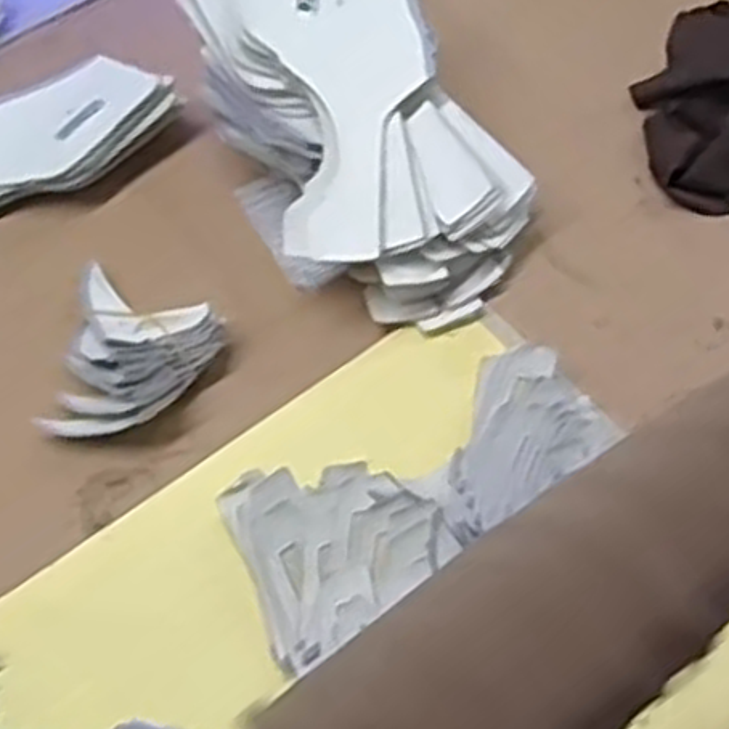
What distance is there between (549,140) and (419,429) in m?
0.206

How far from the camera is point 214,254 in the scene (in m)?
0.621

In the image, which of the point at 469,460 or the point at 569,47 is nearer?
the point at 469,460

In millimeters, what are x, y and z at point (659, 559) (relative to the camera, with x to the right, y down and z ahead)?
(70, 46, 250)

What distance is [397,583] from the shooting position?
0.475 metres

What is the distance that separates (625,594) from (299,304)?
371 millimetres

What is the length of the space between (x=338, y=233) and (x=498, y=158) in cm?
9.5

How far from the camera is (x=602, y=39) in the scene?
2.235ft

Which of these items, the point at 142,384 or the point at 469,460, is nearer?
the point at 469,460

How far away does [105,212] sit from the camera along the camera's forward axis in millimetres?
644

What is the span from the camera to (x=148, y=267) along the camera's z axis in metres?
0.621

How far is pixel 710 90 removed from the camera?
61.6 centimetres

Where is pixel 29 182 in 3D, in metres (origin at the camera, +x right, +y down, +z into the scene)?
(-0.183, -0.099, 0.638)

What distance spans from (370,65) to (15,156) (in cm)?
21.5

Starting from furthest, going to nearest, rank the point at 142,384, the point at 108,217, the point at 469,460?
the point at 108,217
the point at 142,384
the point at 469,460

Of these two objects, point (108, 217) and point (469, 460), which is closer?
point (469, 460)

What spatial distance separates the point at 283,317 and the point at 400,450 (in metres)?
0.104

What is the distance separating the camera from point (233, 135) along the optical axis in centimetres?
60.7

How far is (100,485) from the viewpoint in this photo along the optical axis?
0.555 m

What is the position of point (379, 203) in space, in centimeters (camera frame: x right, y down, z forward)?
(0.9, -7.9, 55.0)

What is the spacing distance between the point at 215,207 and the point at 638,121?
24.7 cm

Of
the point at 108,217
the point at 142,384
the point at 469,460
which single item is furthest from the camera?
the point at 108,217

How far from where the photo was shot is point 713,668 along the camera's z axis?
1.512 ft
